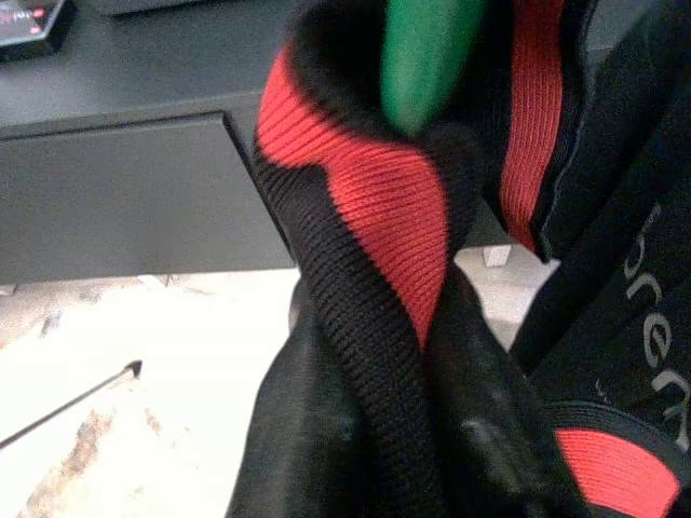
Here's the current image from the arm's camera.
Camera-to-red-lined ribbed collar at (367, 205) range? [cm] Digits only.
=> 5.9
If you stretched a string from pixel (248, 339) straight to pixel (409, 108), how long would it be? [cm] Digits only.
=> 87.9
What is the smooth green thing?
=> It is a rounded green tip, probably one of the gripper's fingers.
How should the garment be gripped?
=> Gently, by a thick fold.
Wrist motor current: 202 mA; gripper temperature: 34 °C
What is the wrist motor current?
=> The wrist motor current is 202 mA.
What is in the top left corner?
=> It is part of a dark device with small glowing red lights.
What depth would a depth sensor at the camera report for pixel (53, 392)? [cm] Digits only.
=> 91.3
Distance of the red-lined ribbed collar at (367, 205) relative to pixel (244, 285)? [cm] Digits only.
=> 92.6
